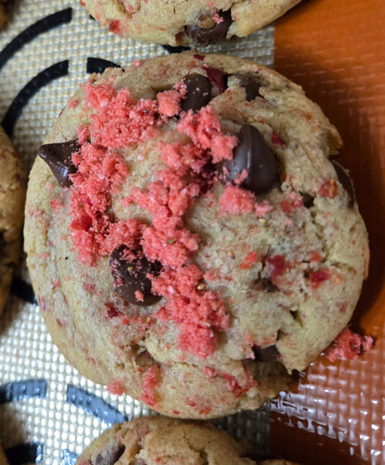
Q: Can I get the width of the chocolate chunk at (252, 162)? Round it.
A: 1 cm
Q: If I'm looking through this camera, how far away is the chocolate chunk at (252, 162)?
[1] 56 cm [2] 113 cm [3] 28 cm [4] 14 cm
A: 4
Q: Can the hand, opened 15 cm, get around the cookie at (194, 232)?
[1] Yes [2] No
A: 1
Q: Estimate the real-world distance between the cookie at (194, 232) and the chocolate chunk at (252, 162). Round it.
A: 2 cm
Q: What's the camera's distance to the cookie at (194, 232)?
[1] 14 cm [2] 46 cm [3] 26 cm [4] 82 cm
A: 1
